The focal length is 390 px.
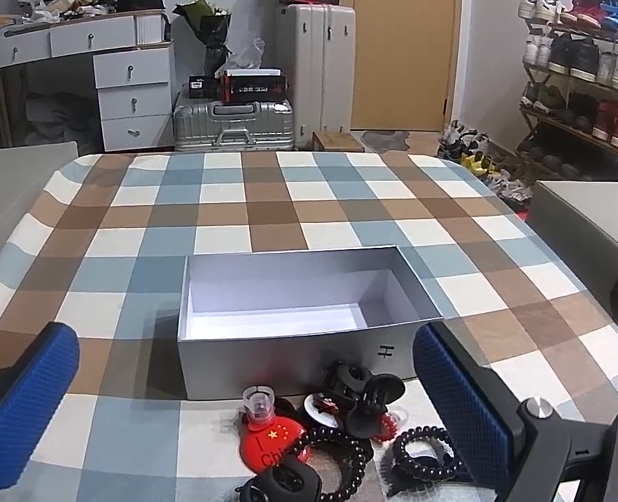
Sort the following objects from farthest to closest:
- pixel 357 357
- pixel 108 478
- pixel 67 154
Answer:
1. pixel 67 154
2. pixel 357 357
3. pixel 108 478

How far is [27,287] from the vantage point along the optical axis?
1.099 feet

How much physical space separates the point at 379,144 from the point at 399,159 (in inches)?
61.87

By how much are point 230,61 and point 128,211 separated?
1.411 metres

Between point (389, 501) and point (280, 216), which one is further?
point (280, 216)

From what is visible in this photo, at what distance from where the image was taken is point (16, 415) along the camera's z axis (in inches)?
2.42

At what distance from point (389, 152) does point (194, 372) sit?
2.025 m

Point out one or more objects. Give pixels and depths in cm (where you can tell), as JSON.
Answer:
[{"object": "open grey box", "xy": [296, 355], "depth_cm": 25.7}, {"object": "black bead bracelet", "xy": [348, 462]}, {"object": "red round badge", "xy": [269, 440], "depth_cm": 23.6}]

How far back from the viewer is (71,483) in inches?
7.37

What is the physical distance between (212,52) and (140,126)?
553 millimetres

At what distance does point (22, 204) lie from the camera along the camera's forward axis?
0.405m

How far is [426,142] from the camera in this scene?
7.634ft

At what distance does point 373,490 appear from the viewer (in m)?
0.219

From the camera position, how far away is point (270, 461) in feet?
0.743

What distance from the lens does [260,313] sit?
1.148 ft

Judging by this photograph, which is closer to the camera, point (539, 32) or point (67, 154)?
point (67, 154)

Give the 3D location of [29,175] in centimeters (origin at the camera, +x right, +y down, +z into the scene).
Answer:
(-40.1, -10.3, 45.7)

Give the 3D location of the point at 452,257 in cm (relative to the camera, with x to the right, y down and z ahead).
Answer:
(17.5, 1.0, 45.6)
